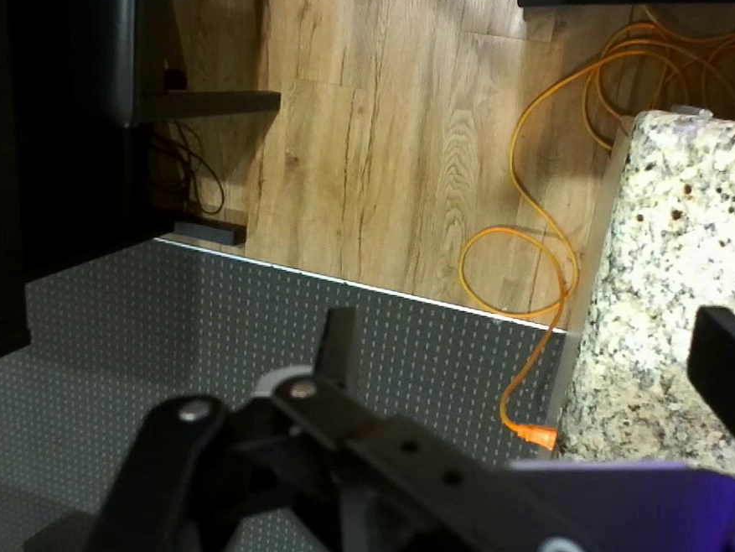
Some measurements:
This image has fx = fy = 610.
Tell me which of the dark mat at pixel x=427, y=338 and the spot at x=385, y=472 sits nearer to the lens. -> the spot at x=385, y=472
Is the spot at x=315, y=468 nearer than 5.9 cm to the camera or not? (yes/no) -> no
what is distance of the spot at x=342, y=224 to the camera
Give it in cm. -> ~142 cm
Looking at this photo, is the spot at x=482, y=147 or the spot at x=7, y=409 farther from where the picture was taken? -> the spot at x=7, y=409
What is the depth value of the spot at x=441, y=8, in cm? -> ~123 cm
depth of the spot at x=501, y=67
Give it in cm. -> ~122 cm
